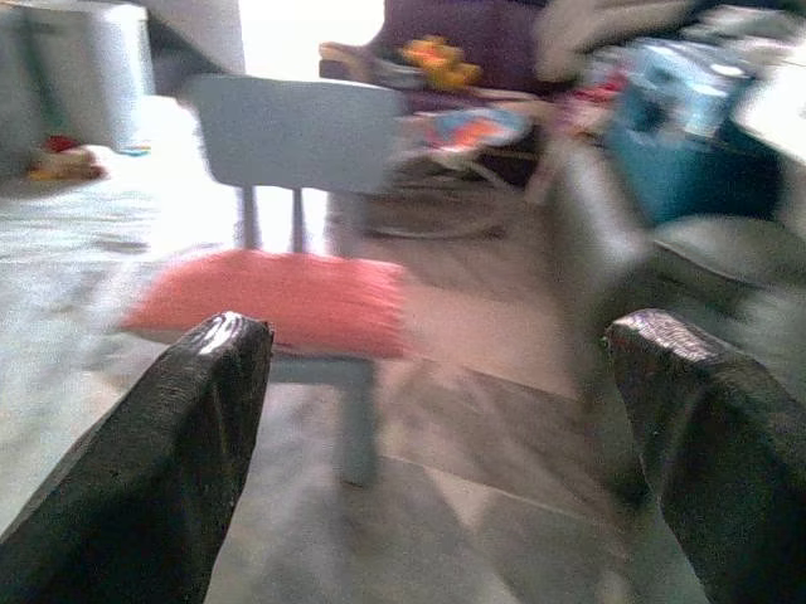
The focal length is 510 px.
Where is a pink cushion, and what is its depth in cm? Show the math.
Position in the image: (325, 305)
Opposite edges: (148, 290), (401, 310)
Apparent span = √((401 - 148)² + (310 - 290)²) = 254 px
Real span ≈ 41.0 cm
Depth = focal length × real span / apparent span = 510 × 41.0 / 254 = 82.3 cm
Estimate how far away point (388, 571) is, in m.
0.835
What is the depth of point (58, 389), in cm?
106.8
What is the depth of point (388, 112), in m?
0.896
